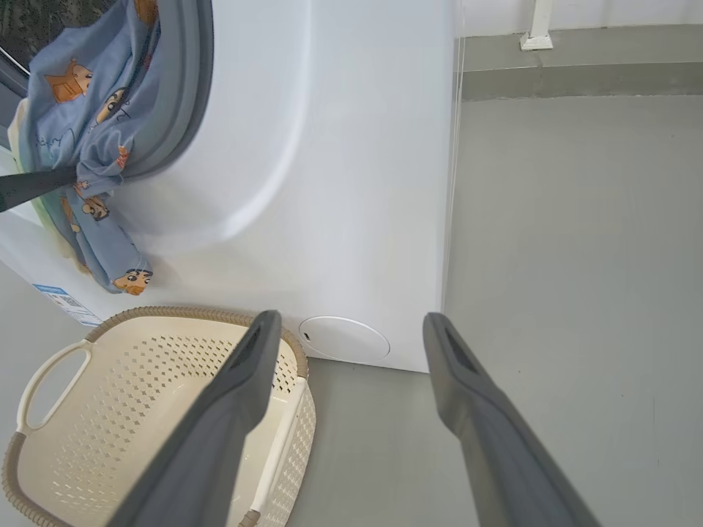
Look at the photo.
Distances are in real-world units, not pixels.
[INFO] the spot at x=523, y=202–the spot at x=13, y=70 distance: 70.3 centimeters
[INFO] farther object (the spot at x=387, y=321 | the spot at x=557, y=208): The spot at x=557, y=208
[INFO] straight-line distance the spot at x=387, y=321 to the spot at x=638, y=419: 28.3 centimeters
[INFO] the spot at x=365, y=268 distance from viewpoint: 29.7 centimeters
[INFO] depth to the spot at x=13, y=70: 32.0 centimeters
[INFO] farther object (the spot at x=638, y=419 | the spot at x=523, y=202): The spot at x=523, y=202
